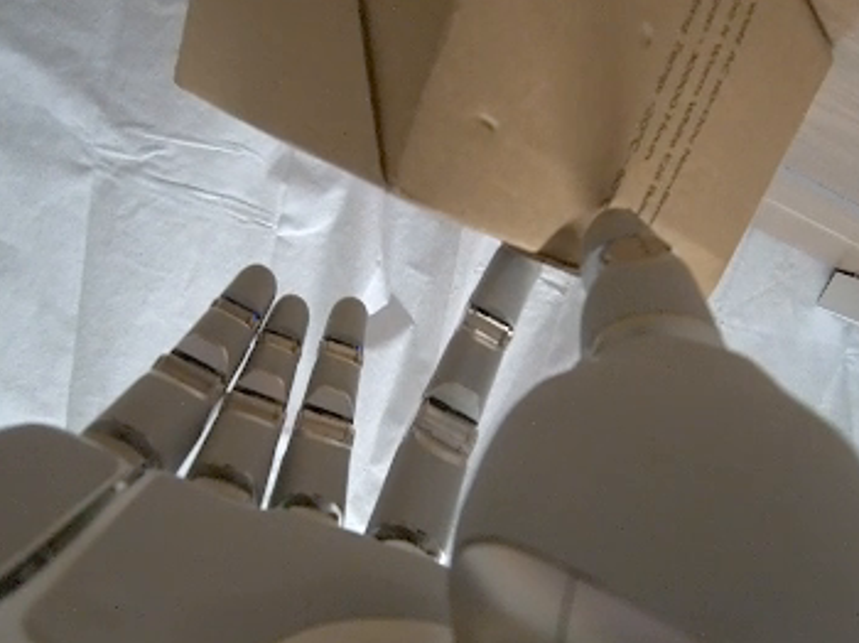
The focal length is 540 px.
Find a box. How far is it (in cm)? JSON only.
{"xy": [538, 72], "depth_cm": 10.5}
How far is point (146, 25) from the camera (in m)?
0.49
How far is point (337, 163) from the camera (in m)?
0.11
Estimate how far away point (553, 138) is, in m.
0.11
